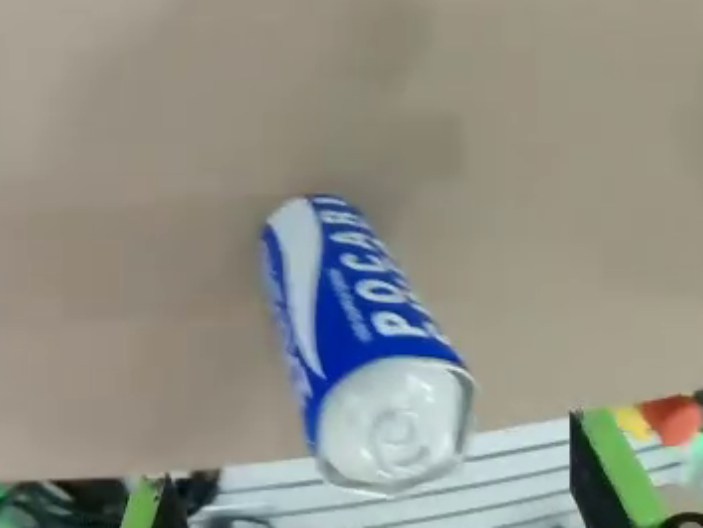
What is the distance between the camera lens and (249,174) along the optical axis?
29.9 centimetres

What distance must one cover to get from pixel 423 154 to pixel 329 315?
0.387ft

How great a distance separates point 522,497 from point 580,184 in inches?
14.09

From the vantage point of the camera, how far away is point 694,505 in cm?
10.1

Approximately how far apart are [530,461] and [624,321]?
9.50 inches

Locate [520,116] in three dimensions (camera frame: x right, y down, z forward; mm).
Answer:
(77, -66, 316)

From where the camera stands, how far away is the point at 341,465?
208 millimetres

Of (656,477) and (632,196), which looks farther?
(656,477)

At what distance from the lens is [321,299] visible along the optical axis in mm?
232

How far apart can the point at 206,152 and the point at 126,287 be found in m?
0.071

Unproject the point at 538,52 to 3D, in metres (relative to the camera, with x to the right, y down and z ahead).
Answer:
(0.084, -0.093, 0.305)

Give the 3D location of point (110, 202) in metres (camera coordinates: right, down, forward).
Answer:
(-0.101, -0.025, 0.290)

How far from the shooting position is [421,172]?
317mm

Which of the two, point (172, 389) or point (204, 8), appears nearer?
point (204, 8)

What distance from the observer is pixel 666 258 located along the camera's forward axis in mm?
371

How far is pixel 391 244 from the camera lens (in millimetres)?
328

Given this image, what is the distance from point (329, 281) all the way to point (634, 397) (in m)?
0.259

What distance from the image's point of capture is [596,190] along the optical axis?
34.2 cm

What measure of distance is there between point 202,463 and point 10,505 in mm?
211

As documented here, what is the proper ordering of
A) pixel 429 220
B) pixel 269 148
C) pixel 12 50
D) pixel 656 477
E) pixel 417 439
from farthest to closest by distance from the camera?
pixel 656 477, pixel 429 220, pixel 269 148, pixel 12 50, pixel 417 439

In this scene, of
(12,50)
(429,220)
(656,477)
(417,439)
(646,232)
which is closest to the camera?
(417,439)

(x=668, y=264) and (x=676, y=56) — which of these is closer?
(x=676, y=56)

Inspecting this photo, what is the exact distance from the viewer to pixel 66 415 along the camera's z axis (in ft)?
1.078
